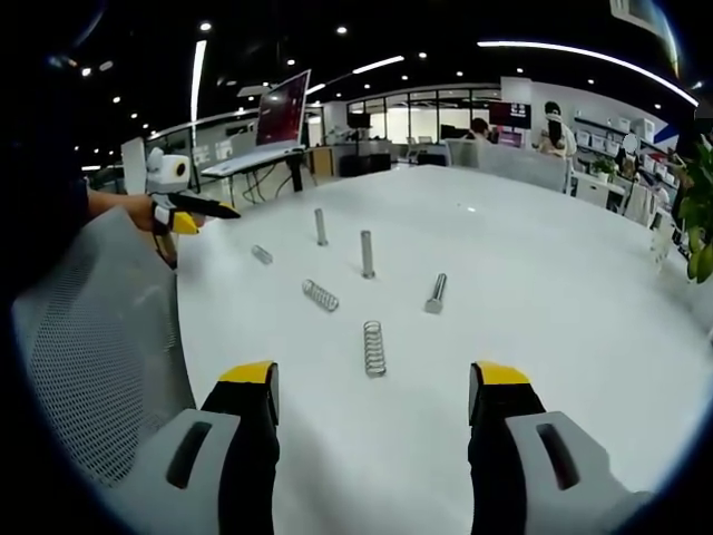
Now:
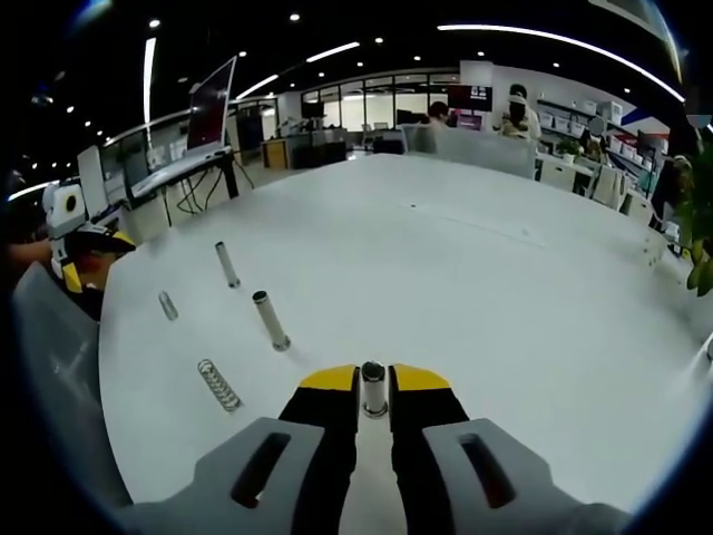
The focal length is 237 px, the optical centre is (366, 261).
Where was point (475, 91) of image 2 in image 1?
[514, 109]
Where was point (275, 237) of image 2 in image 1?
[350, 218]
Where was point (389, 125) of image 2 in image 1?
[433, 139]
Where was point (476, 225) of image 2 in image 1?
[507, 221]
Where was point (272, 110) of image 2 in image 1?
[318, 119]
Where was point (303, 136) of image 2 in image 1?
[349, 145]
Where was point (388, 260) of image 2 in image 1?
[440, 236]
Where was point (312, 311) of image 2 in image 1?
[388, 259]
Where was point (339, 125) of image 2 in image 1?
[384, 137]
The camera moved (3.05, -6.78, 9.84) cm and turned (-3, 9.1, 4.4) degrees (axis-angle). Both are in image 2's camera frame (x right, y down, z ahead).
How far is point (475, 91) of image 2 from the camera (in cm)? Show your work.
Same point in image 1: (514, 109)
Lens distortion: too large to triangulate
Estimated depth ≈ 228.6 cm
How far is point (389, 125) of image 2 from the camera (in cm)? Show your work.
Same point in image 1: (433, 139)
Lens distortion: too large to triangulate
Estimated depth ≈ 531.3 cm
